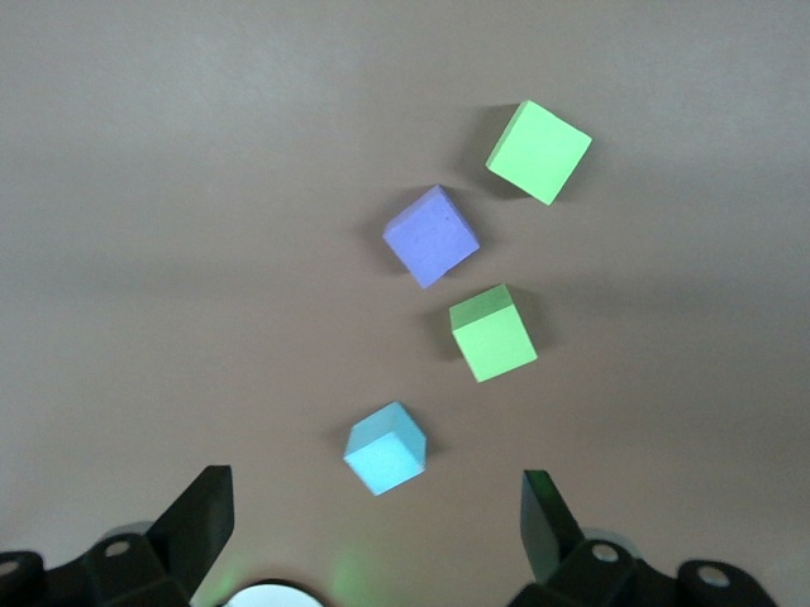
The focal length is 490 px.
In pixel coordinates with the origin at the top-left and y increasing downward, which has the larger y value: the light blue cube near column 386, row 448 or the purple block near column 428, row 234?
the light blue cube

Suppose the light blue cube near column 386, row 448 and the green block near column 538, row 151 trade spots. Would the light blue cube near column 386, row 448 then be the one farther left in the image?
no

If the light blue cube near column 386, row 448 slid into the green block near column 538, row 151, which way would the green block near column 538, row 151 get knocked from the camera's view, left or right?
right

